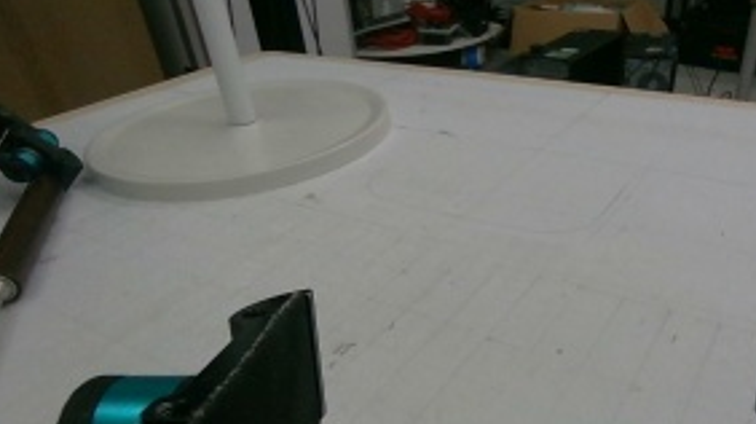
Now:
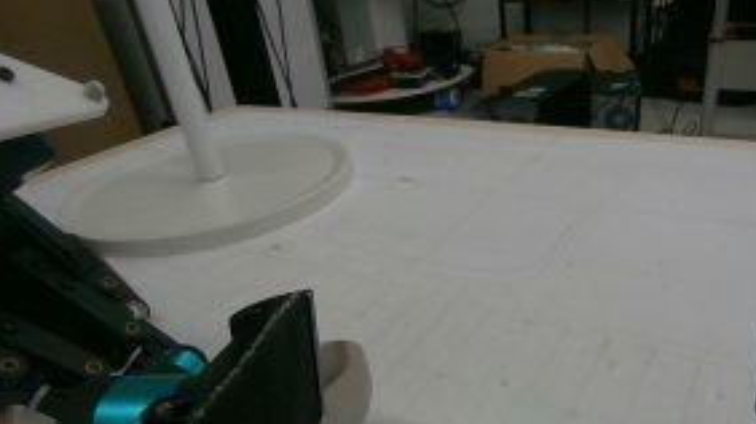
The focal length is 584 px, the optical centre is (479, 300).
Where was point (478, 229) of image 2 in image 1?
[524, 187]
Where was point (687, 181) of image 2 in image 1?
[747, 147]
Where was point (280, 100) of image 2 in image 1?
[306, 50]
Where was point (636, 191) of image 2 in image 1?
[692, 155]
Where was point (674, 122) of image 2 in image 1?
[709, 91]
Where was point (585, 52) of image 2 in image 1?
[620, 13]
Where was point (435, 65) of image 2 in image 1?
[463, 22]
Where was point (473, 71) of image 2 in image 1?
[502, 29]
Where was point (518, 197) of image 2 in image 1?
[566, 156]
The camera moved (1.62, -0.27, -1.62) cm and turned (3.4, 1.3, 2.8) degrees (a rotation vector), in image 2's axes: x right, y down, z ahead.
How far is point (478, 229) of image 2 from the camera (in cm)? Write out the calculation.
In image 1: (524, 187)
Lens distortion: small
Without the rotation = (524, 187) rotated by (-3.4, -1.3, -2.8) degrees = (506, 221)
Parallax in x = 506 - 478 = 28 px
Pixels from centre = 506 - 479 = 27 px
Depth = (focal length * move right - pixels from centre * move ahead) / parallax = (584 * 1.62 - 27 * (-1.62)) / 28 = (946.08 - (-43.74)) / 28 = 989.82 / 28 = 35.4 cm
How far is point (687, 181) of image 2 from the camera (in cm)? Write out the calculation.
In image 1: (747, 147)
Lens distortion: small
Without the rotation = (747, 147) rotated by (-3.4, -1.3, -2.8) degrees = (721, 173)
Parallax in x = 721 - 687 = 34 px
Pixels from centre = 721 - 479 = 242 px
Depth = (focal length * move right - pixels from centre * move ahead) / parallax = (584 * 1.62 - 242 * (-1.62)) / 34 = (946.08 - (-392.04)) / 34 = 1338.12 / 34 = 39.4 cm
